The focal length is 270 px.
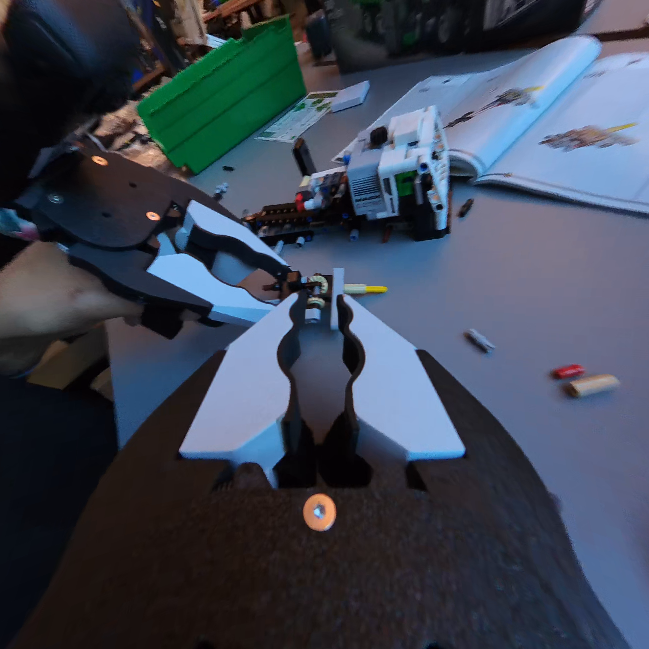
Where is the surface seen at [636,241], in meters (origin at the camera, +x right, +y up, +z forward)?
(0.182, 0.048, 0.159)

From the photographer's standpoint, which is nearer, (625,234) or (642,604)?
(642,604)

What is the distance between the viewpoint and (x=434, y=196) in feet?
0.613

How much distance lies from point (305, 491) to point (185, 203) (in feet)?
0.667

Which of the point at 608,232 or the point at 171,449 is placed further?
the point at 608,232

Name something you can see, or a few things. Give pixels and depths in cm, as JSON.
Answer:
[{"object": "green bin", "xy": [224, 95], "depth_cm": 45.0}, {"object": "open instruction booklet", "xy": [526, 116], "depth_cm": 22.8}, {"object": "tan tube", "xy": [592, 385], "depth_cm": 12.6}, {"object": "red connector", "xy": [568, 371], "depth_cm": 13.4}, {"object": "partly built truck", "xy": [393, 182], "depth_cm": 18.6}, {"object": "grey pin", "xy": [479, 340], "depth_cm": 15.6}]

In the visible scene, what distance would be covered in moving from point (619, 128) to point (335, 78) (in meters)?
0.473

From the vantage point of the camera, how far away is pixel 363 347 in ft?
0.312

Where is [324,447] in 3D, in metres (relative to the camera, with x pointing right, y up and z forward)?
(0.000, -0.073, 0.161)

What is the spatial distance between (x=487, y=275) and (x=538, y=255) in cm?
3.3

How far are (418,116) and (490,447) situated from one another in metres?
0.210

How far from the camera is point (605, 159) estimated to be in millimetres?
193

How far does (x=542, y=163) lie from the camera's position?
0.209 metres

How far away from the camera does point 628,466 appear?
11.3 centimetres

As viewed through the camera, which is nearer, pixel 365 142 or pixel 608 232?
pixel 608 232

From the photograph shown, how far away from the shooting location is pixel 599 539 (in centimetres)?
10.6

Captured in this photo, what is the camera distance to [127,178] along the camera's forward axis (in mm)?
167

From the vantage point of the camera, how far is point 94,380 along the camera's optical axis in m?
0.407
